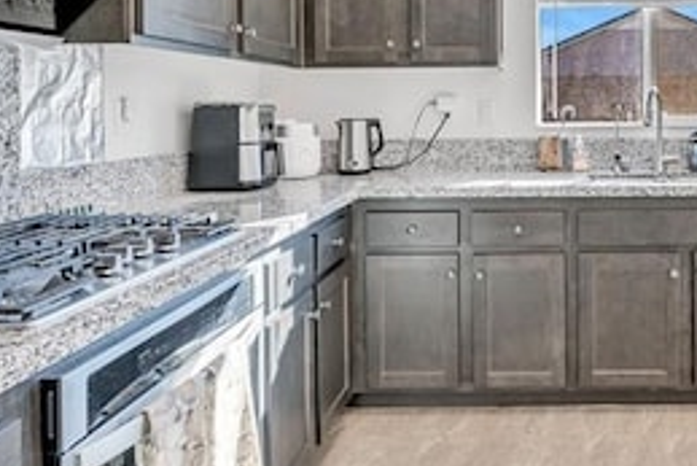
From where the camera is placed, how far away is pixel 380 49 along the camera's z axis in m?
3.25

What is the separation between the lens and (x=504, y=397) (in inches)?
122

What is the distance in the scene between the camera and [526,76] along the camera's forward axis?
136 inches

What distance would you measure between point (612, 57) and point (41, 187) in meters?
2.38

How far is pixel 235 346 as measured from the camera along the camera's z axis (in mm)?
1914

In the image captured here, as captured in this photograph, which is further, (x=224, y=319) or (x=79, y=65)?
(x=79, y=65)

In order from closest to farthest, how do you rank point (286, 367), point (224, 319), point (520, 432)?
1. point (224, 319)
2. point (286, 367)
3. point (520, 432)

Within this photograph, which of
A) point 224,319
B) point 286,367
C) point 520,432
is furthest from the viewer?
point 520,432

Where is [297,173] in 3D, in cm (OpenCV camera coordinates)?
(-19, -27, 334)

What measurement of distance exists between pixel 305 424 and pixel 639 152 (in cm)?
188

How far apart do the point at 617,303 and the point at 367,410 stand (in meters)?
1.09

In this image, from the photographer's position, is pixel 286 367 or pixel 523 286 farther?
pixel 523 286

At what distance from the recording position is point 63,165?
2.48 metres

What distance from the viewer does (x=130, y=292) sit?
5.06ft

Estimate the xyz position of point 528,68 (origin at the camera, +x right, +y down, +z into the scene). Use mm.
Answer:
(851, -777, 3437)

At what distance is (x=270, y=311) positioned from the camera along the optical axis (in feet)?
7.25

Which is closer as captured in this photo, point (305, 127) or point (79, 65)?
point (79, 65)

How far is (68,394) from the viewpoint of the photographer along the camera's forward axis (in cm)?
134

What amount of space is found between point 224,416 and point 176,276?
0.35 metres

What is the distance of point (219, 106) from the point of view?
301 centimetres

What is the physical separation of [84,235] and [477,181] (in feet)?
5.37

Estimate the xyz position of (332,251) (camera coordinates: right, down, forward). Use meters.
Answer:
(-0.04, 0.05, 2.84)

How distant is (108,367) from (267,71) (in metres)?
2.52
